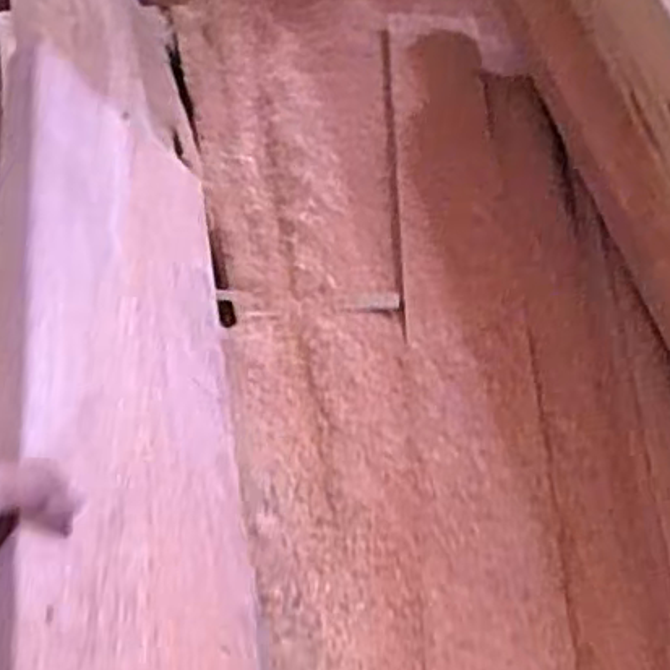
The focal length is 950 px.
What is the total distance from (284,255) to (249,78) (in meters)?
0.318

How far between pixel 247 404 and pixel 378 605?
205 mm

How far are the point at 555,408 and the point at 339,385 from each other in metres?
0.195

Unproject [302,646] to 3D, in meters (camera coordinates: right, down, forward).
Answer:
(-0.024, 0.225, 0.688)

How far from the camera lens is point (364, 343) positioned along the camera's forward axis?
87.3 cm

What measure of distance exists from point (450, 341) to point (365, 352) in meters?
0.080

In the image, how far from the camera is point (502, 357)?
0.876 meters

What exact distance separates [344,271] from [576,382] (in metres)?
0.246

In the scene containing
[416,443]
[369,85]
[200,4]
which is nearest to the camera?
[416,443]

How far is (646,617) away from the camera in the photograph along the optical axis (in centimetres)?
74.2

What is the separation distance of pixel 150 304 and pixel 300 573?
9.24 inches

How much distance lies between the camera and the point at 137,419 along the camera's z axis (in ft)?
2.008

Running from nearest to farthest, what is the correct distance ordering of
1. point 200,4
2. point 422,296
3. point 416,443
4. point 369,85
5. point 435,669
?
point 435,669 → point 416,443 → point 422,296 → point 369,85 → point 200,4

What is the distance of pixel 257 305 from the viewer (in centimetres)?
91.3

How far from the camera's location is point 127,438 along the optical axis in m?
0.592

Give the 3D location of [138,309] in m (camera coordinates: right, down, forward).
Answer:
(-0.141, -0.019, 0.678)

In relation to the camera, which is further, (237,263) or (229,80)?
(229,80)

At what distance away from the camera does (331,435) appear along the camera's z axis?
32.03 inches

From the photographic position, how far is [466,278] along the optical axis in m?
0.932

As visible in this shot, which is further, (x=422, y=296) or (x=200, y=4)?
(x=200, y=4)

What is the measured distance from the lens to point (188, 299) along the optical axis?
0.762m

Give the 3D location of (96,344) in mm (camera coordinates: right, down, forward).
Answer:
(-154, 6, 608)

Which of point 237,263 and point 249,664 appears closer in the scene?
point 249,664
